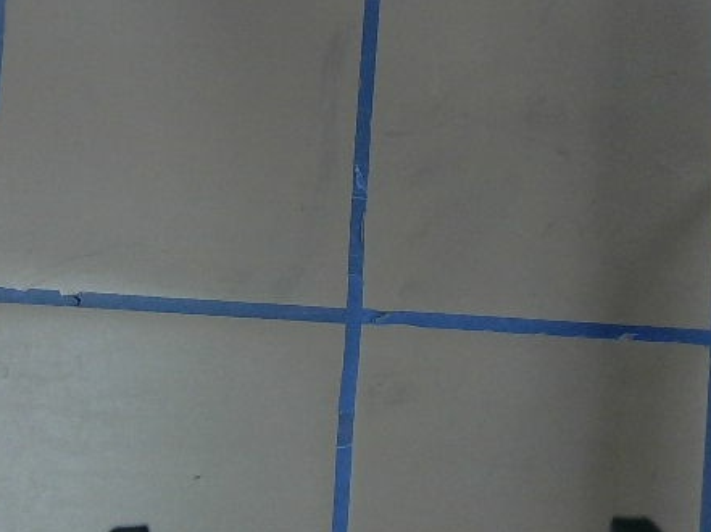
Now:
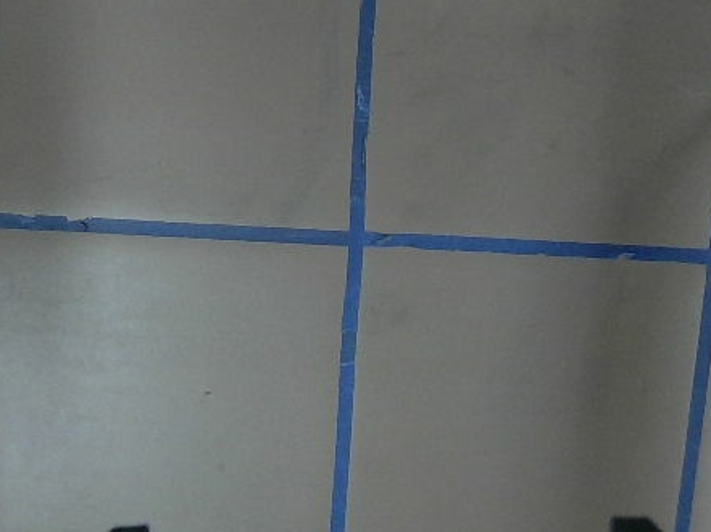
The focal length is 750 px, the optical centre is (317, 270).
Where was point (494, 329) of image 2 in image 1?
[495, 411]
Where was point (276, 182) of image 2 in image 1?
[273, 259]
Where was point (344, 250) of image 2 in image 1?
[341, 328]
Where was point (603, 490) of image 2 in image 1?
out of view
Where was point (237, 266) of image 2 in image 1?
[232, 343]
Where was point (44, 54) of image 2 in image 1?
[46, 130]
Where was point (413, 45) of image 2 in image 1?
[410, 126]
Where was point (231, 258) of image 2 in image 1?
[226, 335]
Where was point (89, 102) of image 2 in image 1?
[88, 177]
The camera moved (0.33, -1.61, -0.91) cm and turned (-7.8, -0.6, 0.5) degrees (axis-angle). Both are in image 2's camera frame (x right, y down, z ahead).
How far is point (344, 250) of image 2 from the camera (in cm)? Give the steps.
Same point in image 1: (341, 328)
Lens distortion: small
Without the rotation = (341, 328) rotated by (7.8, 0.6, -0.5) degrees = (349, 225)
Disparity in y = 225 - 250 = -25 px
Pixels from centre = 225 - 270 = -45 px
Depth = (focal length * move down - pixels from centre * move ahead) / disparity = (750 * (-1.61) - (-45) * (-0.91)) / (-25) = (-1207.5 - 40.95) / (-25) = -1248.45 / (-25) = 49.9 cm
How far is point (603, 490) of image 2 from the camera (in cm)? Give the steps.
Same point in image 1: out of view, so can't triangulate
Estimated depth: about 51.5 cm
